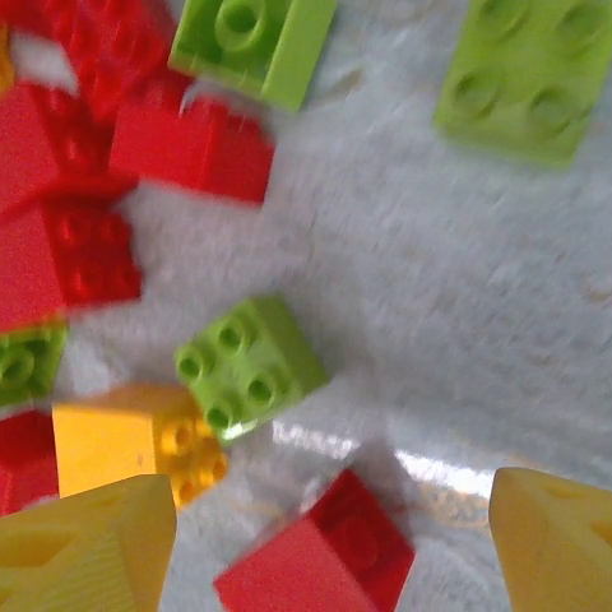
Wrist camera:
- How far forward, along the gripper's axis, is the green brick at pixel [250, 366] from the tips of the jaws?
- Around 4.7cm to go.
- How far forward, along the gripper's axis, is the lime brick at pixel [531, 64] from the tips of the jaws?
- Around 4.5cm to go.
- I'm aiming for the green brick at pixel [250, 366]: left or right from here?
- Left!
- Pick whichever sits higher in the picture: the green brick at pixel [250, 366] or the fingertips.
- In the picture, the green brick at pixel [250, 366] appears higher than the fingertips.
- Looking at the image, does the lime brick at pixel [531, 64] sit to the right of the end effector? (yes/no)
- yes
